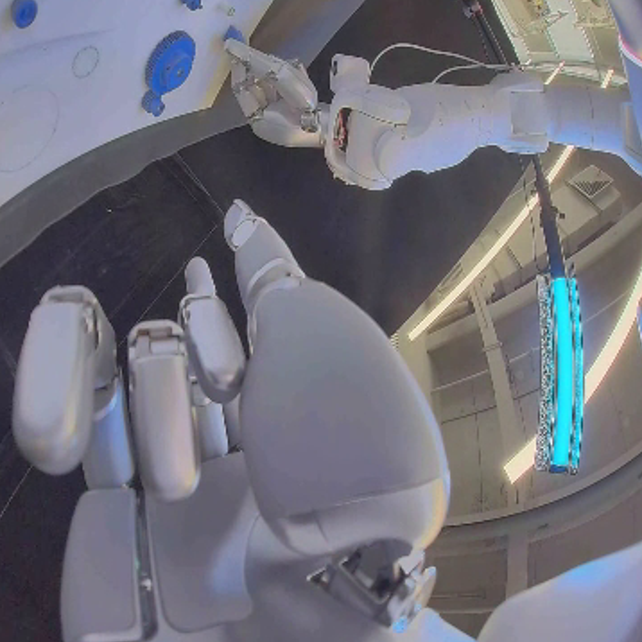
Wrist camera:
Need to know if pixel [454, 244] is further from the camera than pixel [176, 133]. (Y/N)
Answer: Y
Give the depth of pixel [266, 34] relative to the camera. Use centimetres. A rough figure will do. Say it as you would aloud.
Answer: twenty-seven centimetres
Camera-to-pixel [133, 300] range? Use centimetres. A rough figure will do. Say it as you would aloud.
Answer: sixty-four centimetres
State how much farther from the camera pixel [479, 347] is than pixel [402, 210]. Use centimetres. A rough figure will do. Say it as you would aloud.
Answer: one hundred sixty-five centimetres
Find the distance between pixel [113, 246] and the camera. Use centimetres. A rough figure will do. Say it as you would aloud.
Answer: fifty-eight centimetres
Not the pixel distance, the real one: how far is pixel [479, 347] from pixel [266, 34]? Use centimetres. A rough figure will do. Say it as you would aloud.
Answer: three hundred twenty-six centimetres
